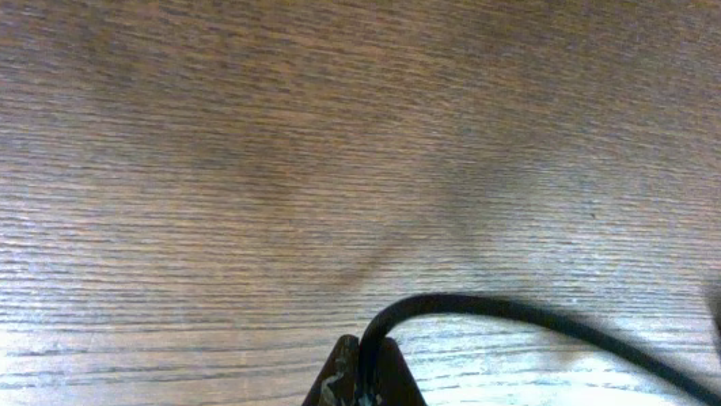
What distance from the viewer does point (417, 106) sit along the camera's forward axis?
0.118 meters

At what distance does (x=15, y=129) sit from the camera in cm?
10.6

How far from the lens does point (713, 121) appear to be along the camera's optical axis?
133 mm

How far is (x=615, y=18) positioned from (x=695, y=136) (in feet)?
0.161

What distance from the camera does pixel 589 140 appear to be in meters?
0.129

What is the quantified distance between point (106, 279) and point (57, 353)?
0.028 meters

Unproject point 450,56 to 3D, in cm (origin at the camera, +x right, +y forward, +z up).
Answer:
(2.4, 11.5, 3.8)

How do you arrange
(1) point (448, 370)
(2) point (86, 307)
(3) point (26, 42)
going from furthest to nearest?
(1) point (448, 370) → (2) point (86, 307) → (3) point (26, 42)

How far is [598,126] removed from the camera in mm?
128

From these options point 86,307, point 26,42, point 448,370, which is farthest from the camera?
point 448,370

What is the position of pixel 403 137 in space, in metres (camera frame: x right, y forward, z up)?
(0.012, 0.120, 0.018)

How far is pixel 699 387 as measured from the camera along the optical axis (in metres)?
0.172

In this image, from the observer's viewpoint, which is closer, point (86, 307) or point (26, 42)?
point (26, 42)

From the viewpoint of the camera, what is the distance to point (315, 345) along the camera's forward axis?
138 mm

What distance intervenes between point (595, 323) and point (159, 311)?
0.470ft

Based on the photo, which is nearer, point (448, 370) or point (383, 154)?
point (383, 154)

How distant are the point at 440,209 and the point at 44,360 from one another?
0.120m

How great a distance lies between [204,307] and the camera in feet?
0.421

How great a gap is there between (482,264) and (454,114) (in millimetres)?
48

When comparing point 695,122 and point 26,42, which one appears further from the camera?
point 695,122

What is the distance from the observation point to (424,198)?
5.00 inches

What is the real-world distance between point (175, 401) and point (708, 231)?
185 millimetres

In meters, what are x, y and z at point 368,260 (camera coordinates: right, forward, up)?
(0.003, 0.131, -0.017)
